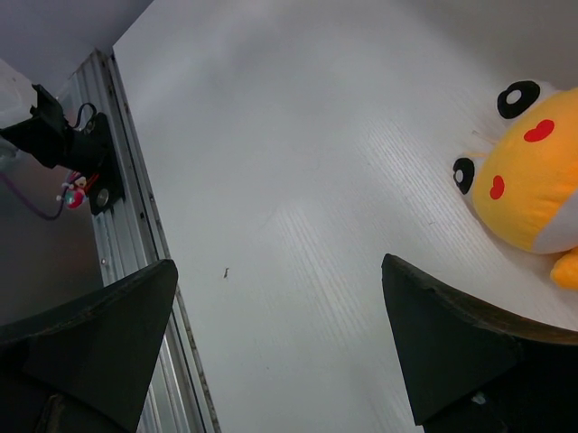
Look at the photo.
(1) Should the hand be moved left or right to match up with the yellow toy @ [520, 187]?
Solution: right
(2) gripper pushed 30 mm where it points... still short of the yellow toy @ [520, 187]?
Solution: Yes
